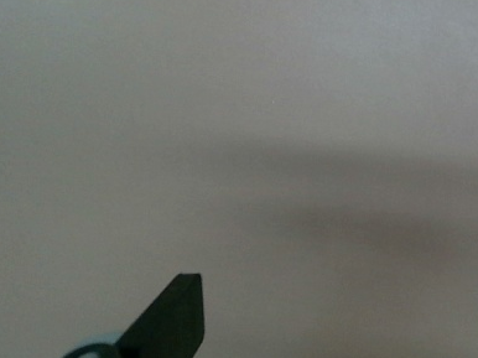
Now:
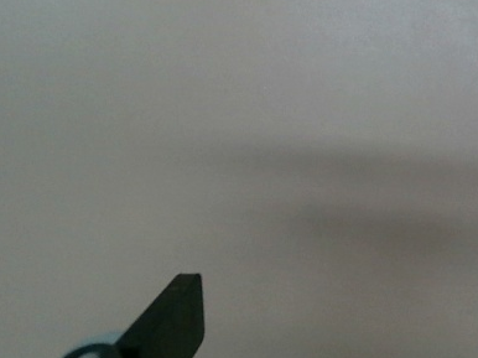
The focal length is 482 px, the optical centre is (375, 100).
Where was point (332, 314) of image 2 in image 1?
[335, 329]
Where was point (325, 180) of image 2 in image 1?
[331, 195]
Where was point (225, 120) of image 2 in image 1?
[233, 134]
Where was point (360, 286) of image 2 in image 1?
[364, 303]
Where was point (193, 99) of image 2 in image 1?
[201, 112]
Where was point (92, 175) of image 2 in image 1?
[97, 185]
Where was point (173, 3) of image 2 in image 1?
[184, 15]
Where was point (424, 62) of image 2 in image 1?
[433, 81]
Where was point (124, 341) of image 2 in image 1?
on the gripper
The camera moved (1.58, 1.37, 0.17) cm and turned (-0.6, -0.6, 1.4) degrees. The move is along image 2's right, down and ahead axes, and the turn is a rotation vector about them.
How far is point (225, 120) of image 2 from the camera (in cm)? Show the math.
Match in image 1: (233, 134)
Lens distortion: small
Corrected for the turn = (233, 134) rotated by (0.6, 0.6, -1.4) degrees = (239, 132)
Disparity in x = 239 - 225 = 14 px
Pixels from centre = 239 - 375 = -136 px
Depth = (focal length * move right - pixels from centre * move ahead) / disparity = (482 * 1.58 - (-136) * 0.17) / 14 = (761.56 - (-23.12)) / 14 = 784.68 / 14 = 56.0 cm
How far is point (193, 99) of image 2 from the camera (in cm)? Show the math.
Match in image 1: (201, 112)
Lens distortion: small
Corrected for the turn = (201, 112) rotated by (0.6, 0.6, -1.4) degrees = (207, 111)
Disparity in x = 207 - 193 = 14 px
Pixels from centre = 207 - 375 = -168 px
Depth = (focal length * move right - pixels from centre * move ahead) / disparity = (482 * 1.58 - (-168) * 0.17) / 14 = (761.56 - (-28.56)) / 14 = 790.12 / 14 = 56.4 cm
